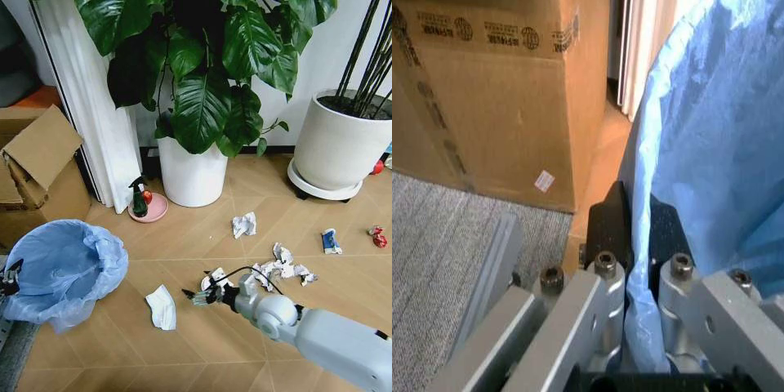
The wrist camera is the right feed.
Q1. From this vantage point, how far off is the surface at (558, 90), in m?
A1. 0.440 metres.

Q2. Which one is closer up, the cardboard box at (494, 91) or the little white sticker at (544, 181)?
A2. The cardboard box.

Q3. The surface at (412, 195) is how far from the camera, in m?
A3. 0.662 metres.

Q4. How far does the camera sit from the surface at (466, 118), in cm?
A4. 51.4 centimetres.

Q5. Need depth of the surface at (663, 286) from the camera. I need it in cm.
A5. 8.9 centimetres.

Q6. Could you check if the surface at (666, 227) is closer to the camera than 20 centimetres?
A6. Yes.

